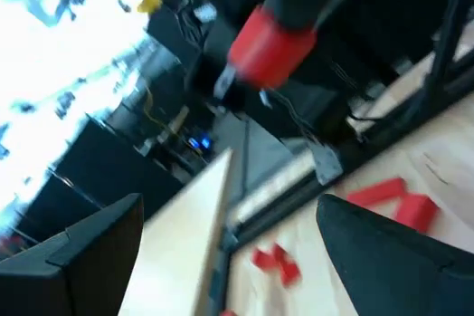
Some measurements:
Could you tell me how far to the left or right the red block located at [417, 208] is from the fingers, in cm? -> right 26.3 cm
How far ahead of the fingertips is the red block located at [417, 208], measured along the gripper's pointing direction, in cm? -> roughly 23.2 cm
In camera terms, does the TCP go up or down to point at the red block located at [417, 208]? -> down
